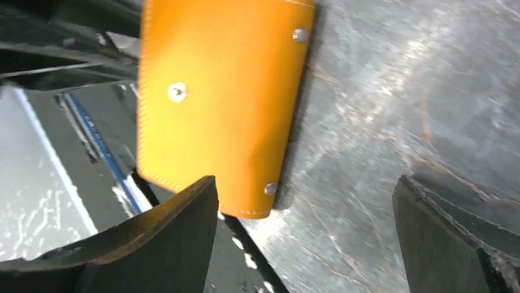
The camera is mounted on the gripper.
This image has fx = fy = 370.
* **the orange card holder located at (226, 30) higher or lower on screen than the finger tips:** Higher
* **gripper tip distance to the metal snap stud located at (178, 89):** 0.08 m
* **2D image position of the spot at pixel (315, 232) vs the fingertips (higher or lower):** Lower
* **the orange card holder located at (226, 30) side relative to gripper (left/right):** Left
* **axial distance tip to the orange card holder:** 0.06 m
